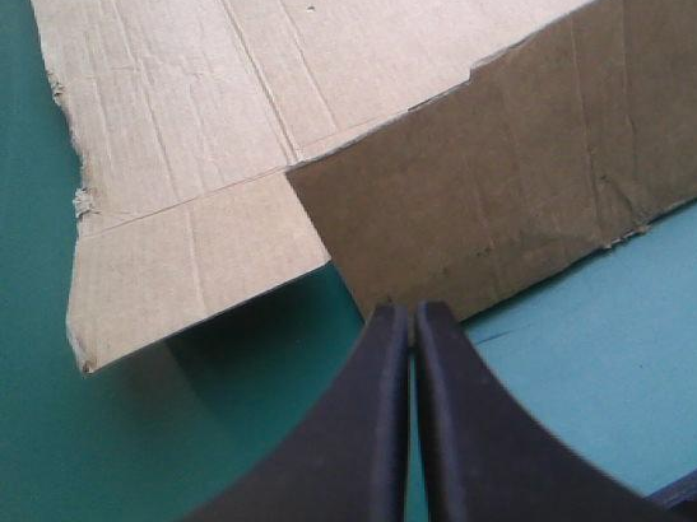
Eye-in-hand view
The remaining forward travel before the fingers are even with the box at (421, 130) is 3 inches.
For a straight-on approach to the box, shift the end effector 0 inches to the right and 1 inch up.
